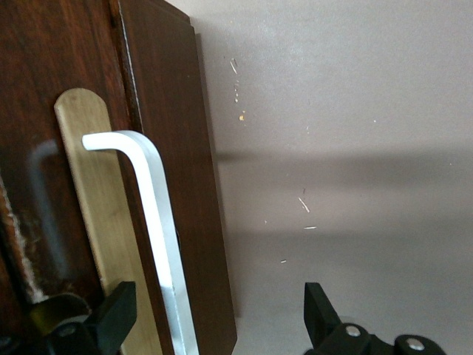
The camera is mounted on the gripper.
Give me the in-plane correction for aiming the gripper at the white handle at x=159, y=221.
Left 27 mm, up 46 mm.

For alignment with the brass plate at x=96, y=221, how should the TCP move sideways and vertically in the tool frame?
Left 56 mm, up 46 mm.

